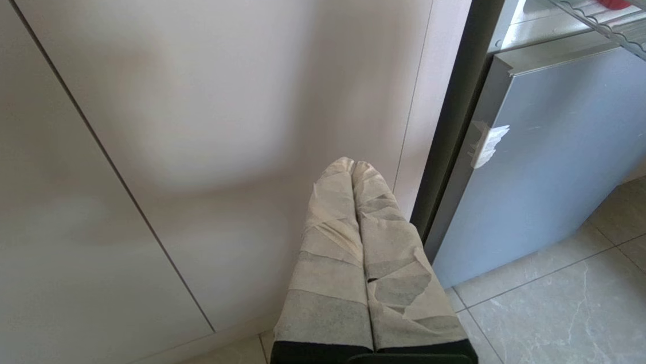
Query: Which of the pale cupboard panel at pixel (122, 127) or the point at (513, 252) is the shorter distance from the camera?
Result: pale cupboard panel at pixel (122, 127)
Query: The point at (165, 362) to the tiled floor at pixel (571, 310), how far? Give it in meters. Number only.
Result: 1.155
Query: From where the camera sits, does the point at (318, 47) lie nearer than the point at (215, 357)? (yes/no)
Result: Yes.
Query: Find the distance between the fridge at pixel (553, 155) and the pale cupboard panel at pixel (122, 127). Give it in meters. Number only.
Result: 0.770
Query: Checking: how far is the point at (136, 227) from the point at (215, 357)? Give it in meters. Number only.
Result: 0.592
